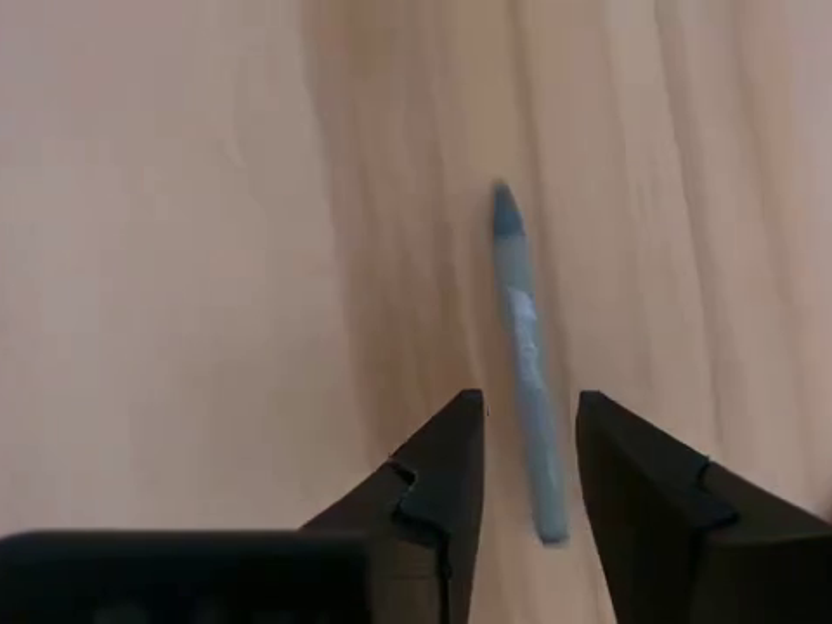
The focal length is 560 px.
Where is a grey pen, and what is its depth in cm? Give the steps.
Position in the image: (524, 363)
Edges: (499, 182), (557, 543)
Size in pixels = sqrt((557 - 499)**2 + (543 - 182)**2) = 366 px
Real size ~ 9.1 cm
Depth = focal length * real size / size in pixels = 560 * 9.1 / 366 = 13.9 cm
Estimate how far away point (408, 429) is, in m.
0.139
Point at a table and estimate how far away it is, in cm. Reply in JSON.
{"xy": [158, 260], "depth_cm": 13.3}
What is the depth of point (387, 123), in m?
0.137
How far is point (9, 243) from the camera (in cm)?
13.1
